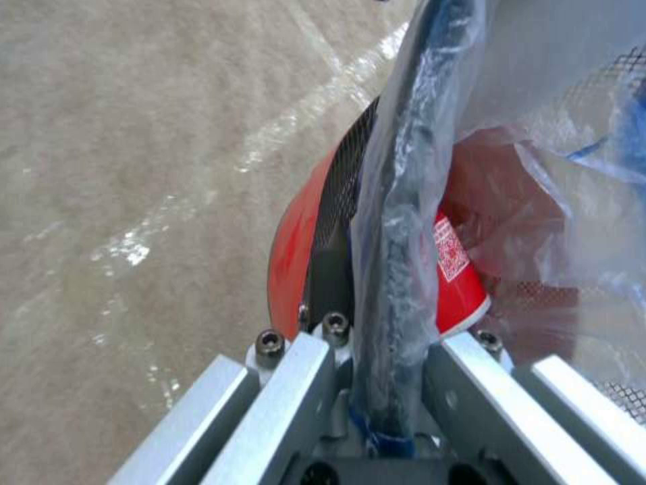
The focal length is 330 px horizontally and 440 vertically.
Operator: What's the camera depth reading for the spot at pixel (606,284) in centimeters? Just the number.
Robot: 17.3
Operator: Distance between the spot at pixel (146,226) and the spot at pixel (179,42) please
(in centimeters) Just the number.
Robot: 27.5
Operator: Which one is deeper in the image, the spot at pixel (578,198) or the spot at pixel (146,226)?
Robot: spot at pixel (146,226)
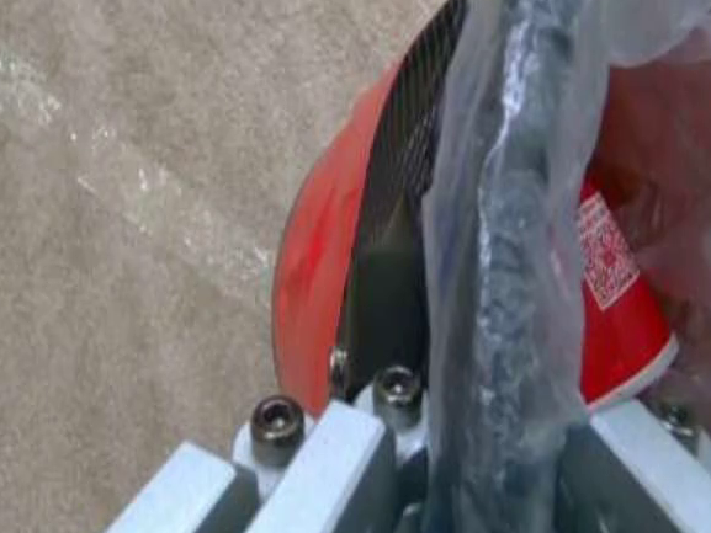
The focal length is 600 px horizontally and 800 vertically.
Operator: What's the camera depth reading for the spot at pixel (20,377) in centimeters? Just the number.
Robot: 38.2
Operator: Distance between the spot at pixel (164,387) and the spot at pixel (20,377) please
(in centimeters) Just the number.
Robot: 8.6
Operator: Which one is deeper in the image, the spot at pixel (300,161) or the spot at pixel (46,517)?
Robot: spot at pixel (300,161)
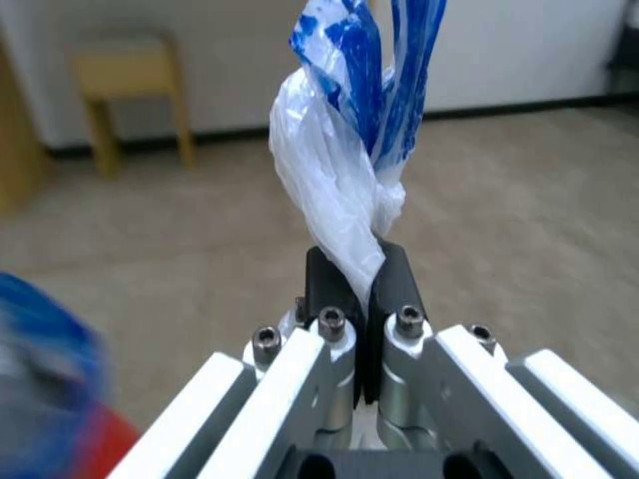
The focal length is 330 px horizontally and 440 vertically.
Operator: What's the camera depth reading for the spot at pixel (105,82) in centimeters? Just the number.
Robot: 122.7
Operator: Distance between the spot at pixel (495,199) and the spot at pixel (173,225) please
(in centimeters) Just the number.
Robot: 114.7
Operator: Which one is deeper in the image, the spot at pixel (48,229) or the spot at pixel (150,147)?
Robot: spot at pixel (150,147)
